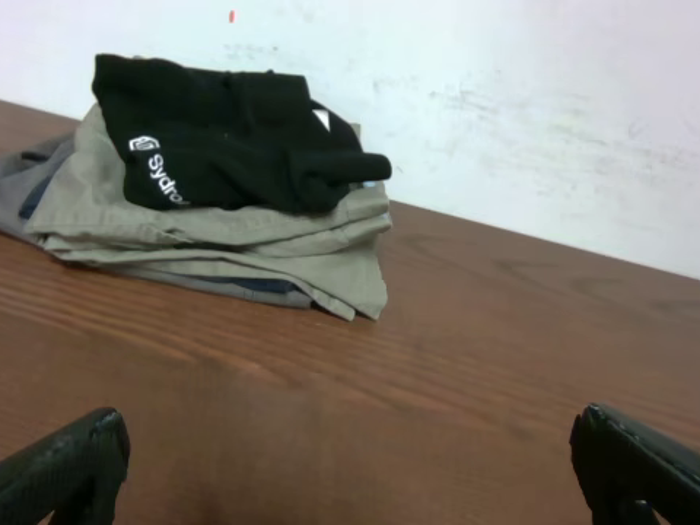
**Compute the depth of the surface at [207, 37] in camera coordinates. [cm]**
55.0 centimeters.

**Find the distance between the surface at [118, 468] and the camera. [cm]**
9.2 centimeters.

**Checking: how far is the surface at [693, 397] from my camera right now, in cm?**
41.7 centimeters from the camera.

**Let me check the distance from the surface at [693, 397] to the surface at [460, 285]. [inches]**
Around 9.0 inches, point to point.

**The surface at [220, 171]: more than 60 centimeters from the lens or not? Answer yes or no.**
no

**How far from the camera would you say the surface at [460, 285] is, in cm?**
Roughly 48.6 centimeters from the viewpoint.

